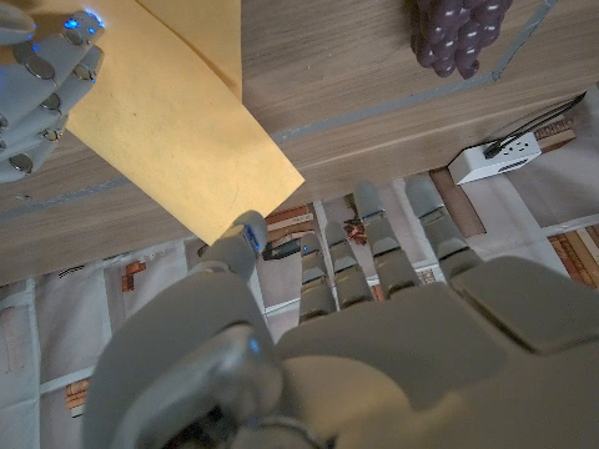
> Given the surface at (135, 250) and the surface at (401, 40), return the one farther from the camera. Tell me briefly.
The surface at (135, 250), by depth.
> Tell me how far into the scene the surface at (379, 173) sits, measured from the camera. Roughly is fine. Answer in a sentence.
It's 54 centimeters away.
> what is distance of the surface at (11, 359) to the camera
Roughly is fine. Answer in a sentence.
I'd estimate 59 centimeters.
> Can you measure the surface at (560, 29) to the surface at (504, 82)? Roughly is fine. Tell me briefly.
Best guess: 7 centimeters.
